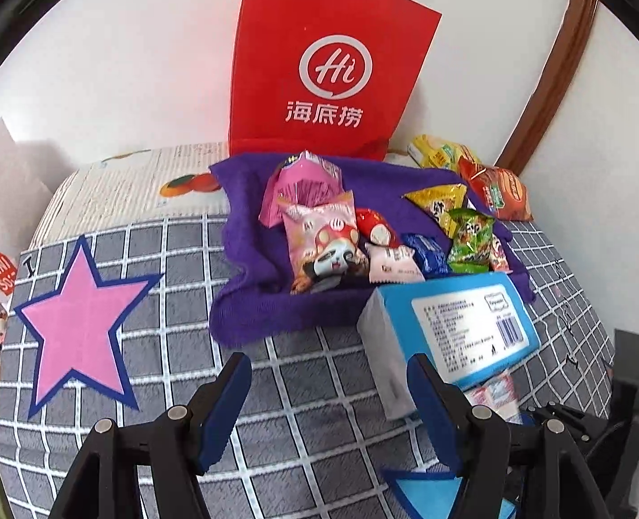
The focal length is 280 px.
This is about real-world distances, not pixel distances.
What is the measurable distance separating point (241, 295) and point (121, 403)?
0.417 feet

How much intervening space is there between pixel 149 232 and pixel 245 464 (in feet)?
0.752

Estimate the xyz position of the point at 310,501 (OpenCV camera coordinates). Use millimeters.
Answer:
(-8, 157, 129)

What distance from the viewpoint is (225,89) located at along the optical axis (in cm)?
33.6

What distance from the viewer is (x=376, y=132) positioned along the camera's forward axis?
13.60 inches

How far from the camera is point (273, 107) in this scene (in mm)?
287

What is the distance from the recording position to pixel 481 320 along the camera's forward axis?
18.5 cm

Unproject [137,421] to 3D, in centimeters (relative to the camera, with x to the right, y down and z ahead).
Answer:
(-13.1, 10.9, 13.8)

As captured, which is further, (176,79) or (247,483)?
(176,79)

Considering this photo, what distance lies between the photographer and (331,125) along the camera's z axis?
0.323 metres

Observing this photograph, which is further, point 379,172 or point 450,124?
point 450,124

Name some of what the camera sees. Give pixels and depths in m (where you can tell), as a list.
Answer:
- red paper bag (330, 69): 0.258 m
- orange chip bag (500, 190): 0.396 m
- yellow packet (442, 152): 0.426 m
- purple cloth (262, 289): 0.191 m
- pink star (78, 320)
- green packet (471, 239): 0.278 m

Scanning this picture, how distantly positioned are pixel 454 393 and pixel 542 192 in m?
0.750

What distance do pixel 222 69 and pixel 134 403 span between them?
40.8 cm

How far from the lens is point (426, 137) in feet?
1.483

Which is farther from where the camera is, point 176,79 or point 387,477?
point 176,79

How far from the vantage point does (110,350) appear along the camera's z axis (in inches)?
6.50

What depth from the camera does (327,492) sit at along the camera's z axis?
5.34 inches
